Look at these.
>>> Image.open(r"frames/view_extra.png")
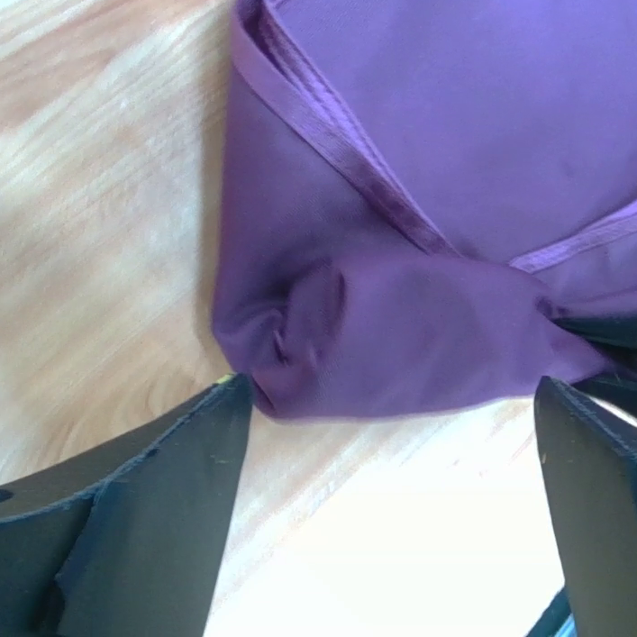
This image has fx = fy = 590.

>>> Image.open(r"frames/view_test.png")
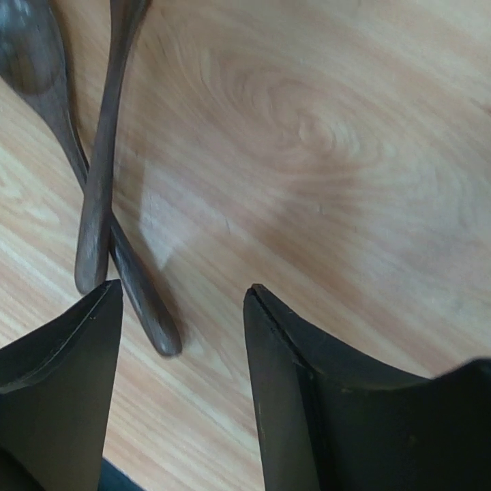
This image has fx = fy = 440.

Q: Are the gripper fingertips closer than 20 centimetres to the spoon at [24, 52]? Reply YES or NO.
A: YES
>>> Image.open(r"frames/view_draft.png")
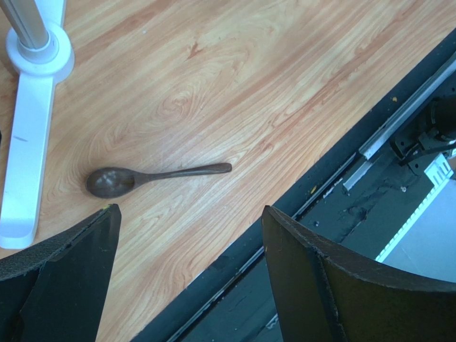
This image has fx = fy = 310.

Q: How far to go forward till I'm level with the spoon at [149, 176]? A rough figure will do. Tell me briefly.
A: To be level with the spoon at [149, 176], the gripper must still advance 13 centimetres.
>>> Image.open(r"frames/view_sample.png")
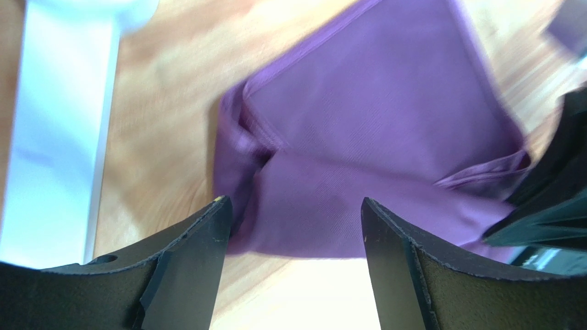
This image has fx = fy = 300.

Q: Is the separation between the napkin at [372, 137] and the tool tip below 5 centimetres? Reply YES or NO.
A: NO
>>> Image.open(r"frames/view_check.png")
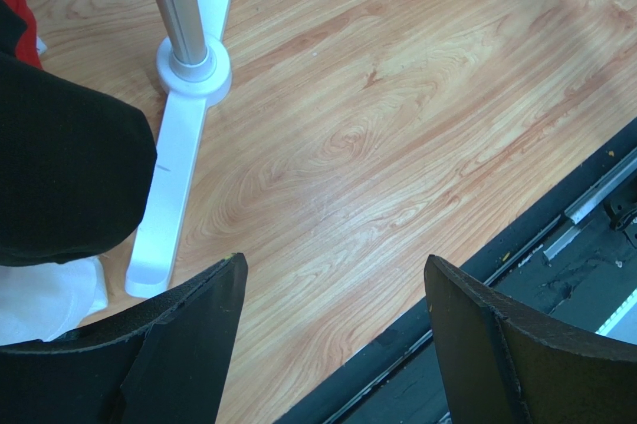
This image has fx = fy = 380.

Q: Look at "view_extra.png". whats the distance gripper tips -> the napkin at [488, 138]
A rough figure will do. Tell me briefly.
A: The gap between the jaw tips and the napkin at [488, 138] is about 12 centimetres.
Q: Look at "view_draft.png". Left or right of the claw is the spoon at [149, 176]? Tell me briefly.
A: To line up with the spoon at [149, 176], the gripper must shift left.
